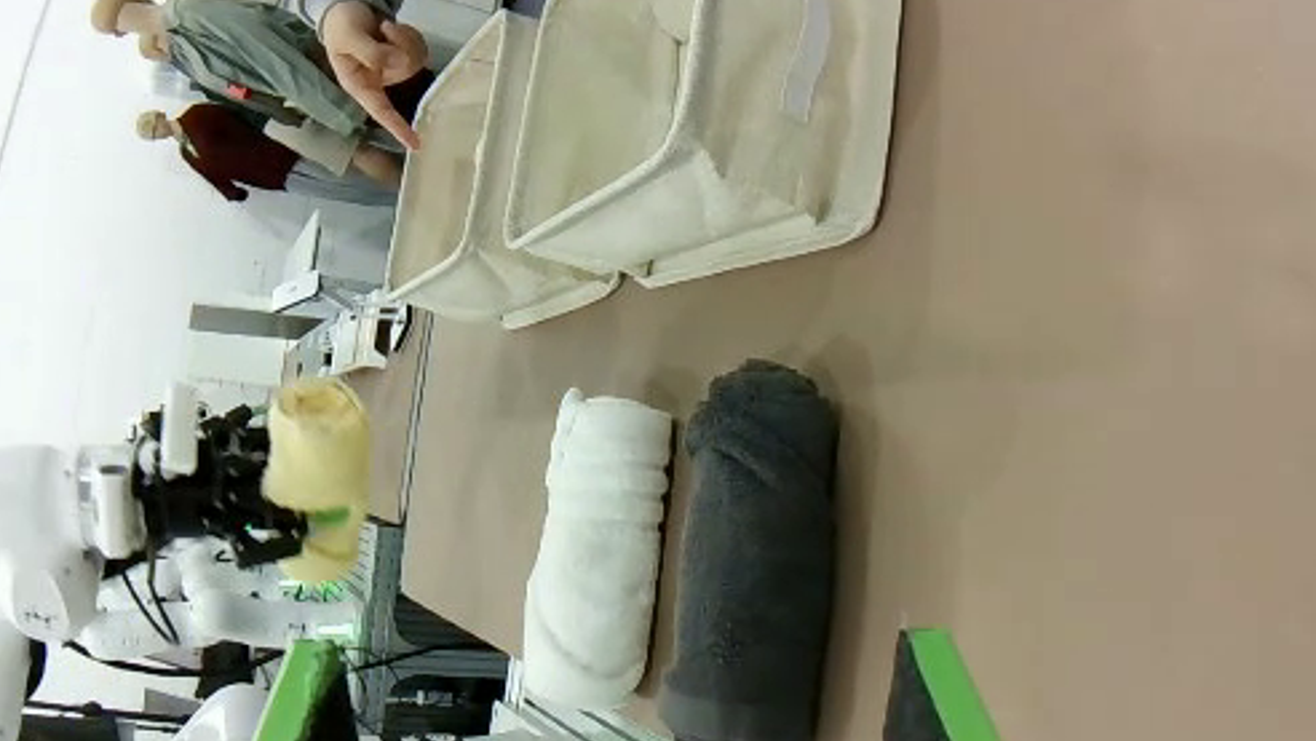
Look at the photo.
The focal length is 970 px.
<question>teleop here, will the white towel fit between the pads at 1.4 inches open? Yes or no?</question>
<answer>no</answer>
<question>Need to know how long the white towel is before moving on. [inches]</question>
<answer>approx. 8.2 inches</answer>
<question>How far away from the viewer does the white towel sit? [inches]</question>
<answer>approx. 24.7 inches</answer>
